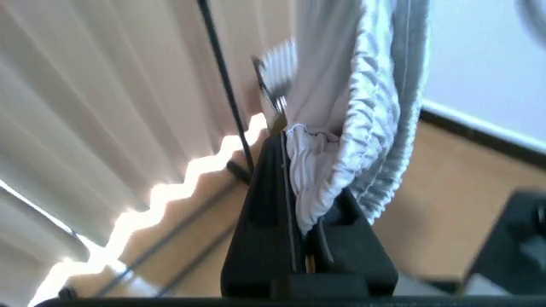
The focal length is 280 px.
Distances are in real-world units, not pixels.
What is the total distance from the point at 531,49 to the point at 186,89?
3.829ft

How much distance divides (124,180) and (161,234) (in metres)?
0.263

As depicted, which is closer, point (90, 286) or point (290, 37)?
point (90, 286)

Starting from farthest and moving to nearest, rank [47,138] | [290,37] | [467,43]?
[290,37] → [467,43] → [47,138]

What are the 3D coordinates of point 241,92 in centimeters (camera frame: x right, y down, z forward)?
(-12.2, -28.1, 124.2)

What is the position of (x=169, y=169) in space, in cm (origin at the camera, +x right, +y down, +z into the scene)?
(-41.2, 5.6, 115.1)

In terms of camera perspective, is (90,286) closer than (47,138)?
No

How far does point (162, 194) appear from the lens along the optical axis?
3.989ft

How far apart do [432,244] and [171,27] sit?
1.135m

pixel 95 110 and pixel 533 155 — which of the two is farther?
pixel 533 155

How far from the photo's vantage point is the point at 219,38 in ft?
3.402

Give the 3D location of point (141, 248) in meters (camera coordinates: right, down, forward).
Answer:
(-0.502, 0.366, 1.092)

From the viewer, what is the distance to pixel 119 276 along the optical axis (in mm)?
1025

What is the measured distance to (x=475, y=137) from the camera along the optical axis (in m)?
1.163

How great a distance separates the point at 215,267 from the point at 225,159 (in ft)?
1.632

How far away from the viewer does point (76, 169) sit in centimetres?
91.9

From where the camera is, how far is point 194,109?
43.68 inches

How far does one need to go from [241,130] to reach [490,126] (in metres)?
1.012

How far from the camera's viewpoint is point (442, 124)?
124.4 cm

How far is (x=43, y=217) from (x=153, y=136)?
1.408 ft

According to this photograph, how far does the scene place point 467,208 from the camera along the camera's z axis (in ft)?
3.321

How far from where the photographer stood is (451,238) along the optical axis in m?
0.945

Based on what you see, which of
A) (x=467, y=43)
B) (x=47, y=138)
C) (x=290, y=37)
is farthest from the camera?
(x=290, y=37)
